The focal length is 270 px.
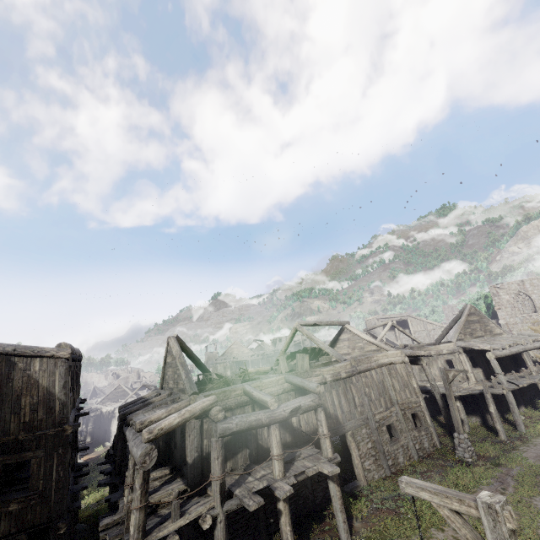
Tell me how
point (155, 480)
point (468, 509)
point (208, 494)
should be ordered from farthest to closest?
point (155, 480), point (208, 494), point (468, 509)

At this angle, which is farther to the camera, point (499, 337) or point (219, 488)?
point (499, 337)

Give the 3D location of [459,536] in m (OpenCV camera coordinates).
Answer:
(6.58, 9.24, 9.38)

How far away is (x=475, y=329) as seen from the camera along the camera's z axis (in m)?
24.0

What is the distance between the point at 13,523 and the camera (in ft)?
27.6

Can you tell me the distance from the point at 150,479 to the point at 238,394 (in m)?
4.95

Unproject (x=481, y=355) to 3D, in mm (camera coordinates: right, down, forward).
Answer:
(17736, 7186, 22656)

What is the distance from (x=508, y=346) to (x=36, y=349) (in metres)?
29.6

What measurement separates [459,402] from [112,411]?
49.8m

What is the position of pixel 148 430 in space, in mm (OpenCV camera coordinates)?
(-3849, 5074, 8523)

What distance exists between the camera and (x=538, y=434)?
16.8m

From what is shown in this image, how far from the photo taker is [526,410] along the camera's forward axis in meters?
21.0

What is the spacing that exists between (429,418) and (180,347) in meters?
16.3

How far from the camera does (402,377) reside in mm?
17484

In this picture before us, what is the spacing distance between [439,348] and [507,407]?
617cm

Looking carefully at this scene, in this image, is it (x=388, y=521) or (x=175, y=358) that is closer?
(x=388, y=521)

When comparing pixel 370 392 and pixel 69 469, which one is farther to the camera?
pixel 370 392

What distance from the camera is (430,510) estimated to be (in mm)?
10836

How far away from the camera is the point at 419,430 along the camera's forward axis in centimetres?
1638

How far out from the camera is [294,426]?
1280 cm

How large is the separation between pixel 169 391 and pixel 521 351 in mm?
26130

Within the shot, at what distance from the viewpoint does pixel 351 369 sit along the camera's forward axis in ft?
51.6

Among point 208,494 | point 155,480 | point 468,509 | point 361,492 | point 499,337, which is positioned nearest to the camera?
point 468,509
